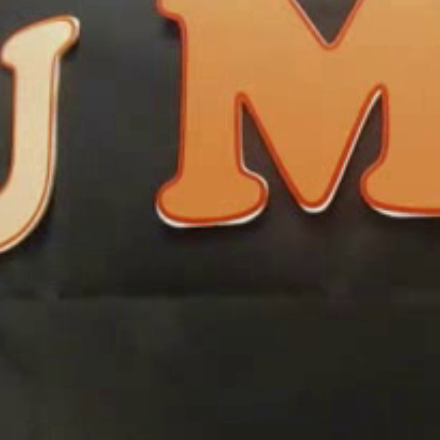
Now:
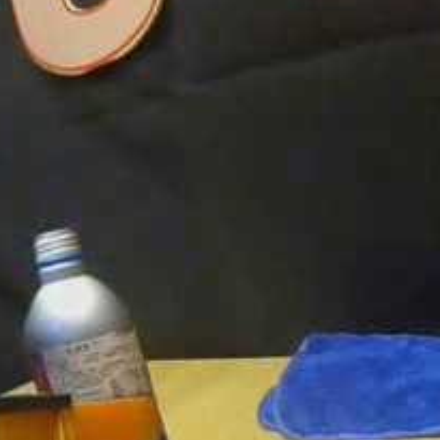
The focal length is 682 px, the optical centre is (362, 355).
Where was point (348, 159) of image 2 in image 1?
[173, 389]
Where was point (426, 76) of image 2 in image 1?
[246, 329]
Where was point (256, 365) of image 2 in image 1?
out of view
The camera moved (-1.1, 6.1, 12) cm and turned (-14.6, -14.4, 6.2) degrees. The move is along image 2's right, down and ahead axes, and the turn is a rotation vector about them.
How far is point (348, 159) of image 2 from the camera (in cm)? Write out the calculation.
Same point in image 1: (173, 389)
Lens distortion: too large to triangulate
Depth by eye ~ 53.1 cm
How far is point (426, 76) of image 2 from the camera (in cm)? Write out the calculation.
Same point in image 1: (246, 329)
Lens distortion: too large to triangulate
Depth by eye ~ 47.4 cm
